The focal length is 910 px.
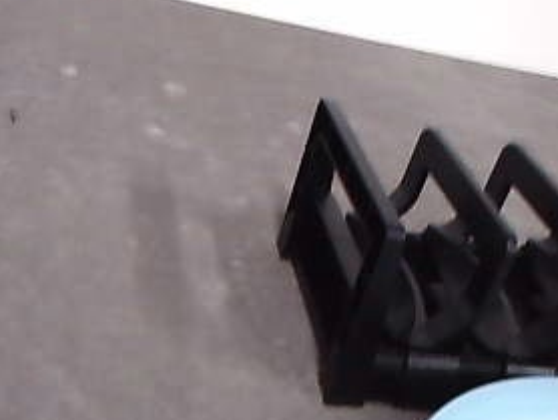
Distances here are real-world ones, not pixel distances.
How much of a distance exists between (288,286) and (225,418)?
0.346 ft

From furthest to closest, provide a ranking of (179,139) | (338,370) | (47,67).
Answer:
(47,67), (179,139), (338,370)

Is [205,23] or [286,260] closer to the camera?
[286,260]

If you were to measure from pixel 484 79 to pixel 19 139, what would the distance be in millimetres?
419

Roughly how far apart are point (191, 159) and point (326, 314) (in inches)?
6.58

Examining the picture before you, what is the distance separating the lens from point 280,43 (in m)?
0.745

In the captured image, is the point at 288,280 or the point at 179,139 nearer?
the point at 288,280

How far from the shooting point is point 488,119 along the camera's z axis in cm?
68.2

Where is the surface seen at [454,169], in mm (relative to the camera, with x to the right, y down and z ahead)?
(77, -17, 399)

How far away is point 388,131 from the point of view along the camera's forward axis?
0.631 m

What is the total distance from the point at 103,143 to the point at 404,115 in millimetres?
242

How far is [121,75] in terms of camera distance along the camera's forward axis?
0.604 meters

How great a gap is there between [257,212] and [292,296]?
78mm

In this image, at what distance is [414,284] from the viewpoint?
40.2cm

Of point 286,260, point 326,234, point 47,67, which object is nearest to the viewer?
point 326,234

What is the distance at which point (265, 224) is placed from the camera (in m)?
0.475

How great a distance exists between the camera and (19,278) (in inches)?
14.83

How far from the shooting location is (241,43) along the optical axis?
721mm

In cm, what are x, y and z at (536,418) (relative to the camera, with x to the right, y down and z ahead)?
(10.2, 8.2, 35.2)

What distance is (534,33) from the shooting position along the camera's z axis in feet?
2.800

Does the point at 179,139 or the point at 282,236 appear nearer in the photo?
the point at 282,236

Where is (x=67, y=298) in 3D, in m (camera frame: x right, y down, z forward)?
(-0.086, 0.036, 0.372)

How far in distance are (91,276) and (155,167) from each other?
0.393 ft
